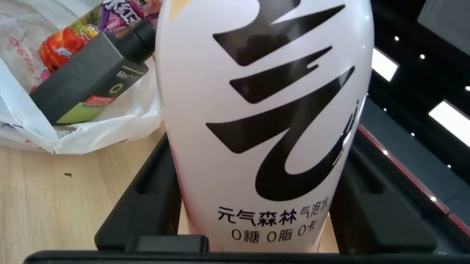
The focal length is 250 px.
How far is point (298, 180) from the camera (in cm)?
6.9
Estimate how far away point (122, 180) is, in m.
0.283
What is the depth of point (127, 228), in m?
0.068
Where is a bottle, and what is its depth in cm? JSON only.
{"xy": [265, 59], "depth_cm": 5.4}
